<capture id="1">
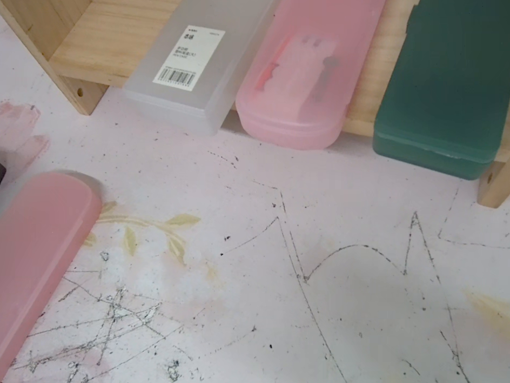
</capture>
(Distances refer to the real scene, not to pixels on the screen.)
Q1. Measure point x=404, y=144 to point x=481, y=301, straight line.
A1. 12.1cm.

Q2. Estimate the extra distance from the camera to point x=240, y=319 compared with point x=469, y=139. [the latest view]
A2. 6.0cm.

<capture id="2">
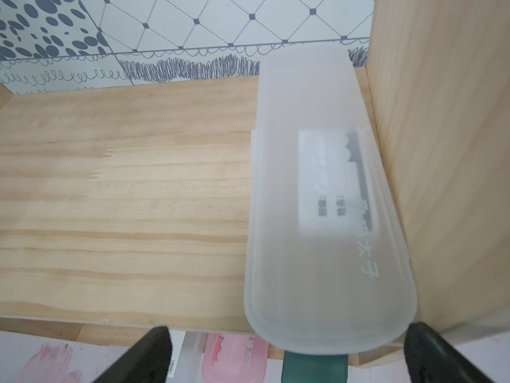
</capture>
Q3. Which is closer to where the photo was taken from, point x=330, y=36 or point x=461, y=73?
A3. Point x=461, y=73.

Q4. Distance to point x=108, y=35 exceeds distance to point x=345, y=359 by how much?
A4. 9.6cm.

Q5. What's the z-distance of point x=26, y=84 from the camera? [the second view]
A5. 46.3cm.

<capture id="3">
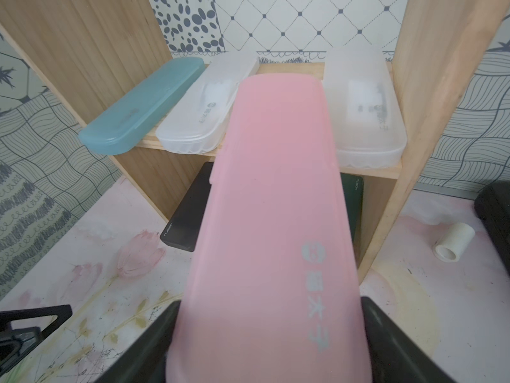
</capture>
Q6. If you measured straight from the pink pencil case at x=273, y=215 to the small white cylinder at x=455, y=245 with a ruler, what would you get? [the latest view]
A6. 40.6cm.

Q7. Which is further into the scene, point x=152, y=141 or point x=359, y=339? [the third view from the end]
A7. Point x=152, y=141.

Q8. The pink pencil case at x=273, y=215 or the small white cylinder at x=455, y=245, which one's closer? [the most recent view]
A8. The pink pencil case.

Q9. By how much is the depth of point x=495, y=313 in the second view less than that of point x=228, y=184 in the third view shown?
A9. 6.6cm.

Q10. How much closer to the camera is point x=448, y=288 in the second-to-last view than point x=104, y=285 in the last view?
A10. 41.0cm.

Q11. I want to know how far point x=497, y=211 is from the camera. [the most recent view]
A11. 36.3cm.

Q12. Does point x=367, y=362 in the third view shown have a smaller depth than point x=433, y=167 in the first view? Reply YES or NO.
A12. YES.

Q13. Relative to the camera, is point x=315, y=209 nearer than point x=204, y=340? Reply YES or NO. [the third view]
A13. NO.

